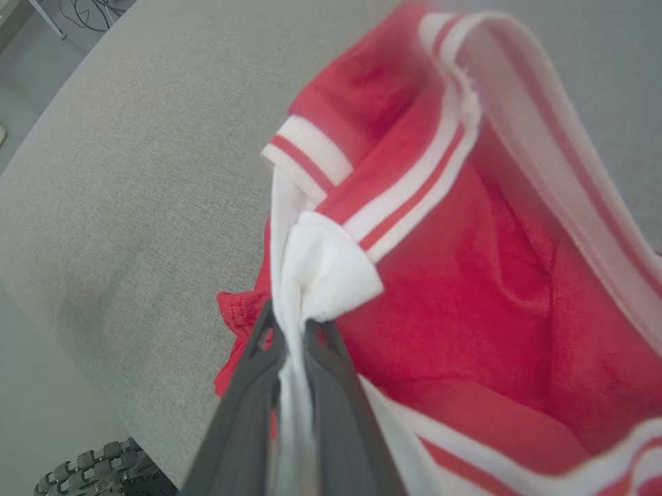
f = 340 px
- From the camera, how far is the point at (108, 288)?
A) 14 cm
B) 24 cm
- B) 24 cm
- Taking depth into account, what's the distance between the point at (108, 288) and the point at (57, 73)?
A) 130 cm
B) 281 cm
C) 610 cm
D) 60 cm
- A) 130 cm
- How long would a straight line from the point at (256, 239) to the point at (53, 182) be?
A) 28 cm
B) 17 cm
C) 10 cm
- A) 28 cm
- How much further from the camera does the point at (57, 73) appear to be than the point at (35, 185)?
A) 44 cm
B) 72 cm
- B) 72 cm
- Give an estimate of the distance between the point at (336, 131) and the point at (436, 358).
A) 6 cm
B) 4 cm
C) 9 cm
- C) 9 cm
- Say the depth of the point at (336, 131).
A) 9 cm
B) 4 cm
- A) 9 cm
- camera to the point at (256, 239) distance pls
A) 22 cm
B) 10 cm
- A) 22 cm
